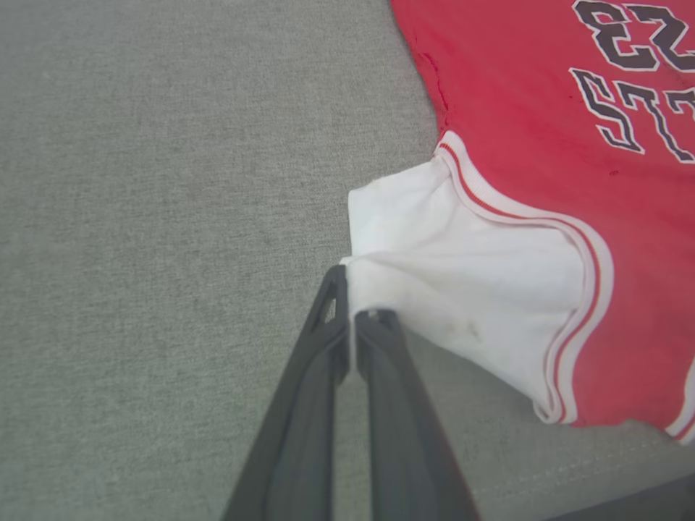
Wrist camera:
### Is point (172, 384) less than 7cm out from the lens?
No

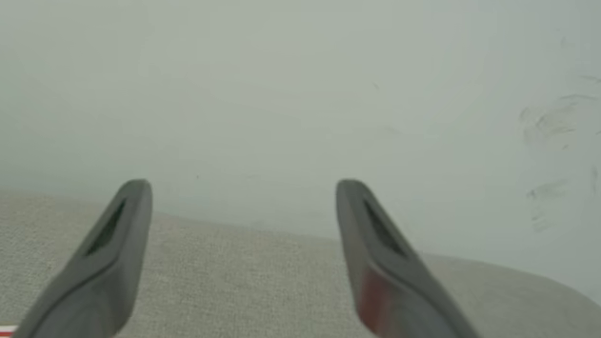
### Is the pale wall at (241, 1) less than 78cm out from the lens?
Yes

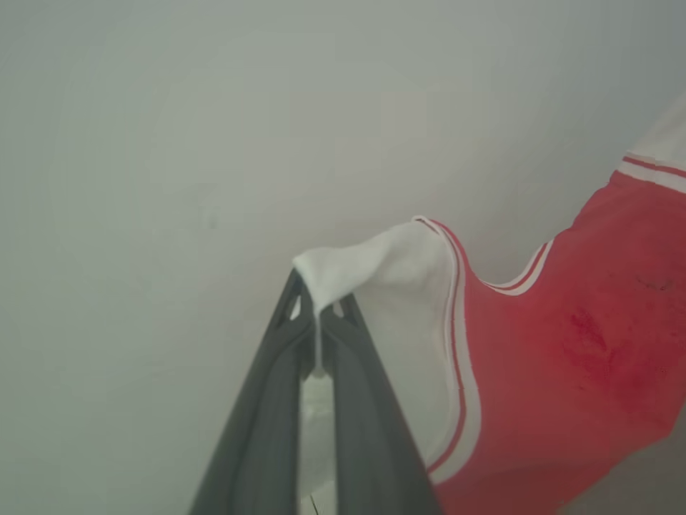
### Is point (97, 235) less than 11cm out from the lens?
No

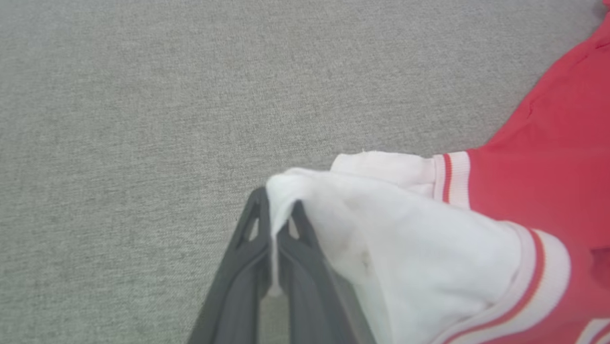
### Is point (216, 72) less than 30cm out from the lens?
Yes

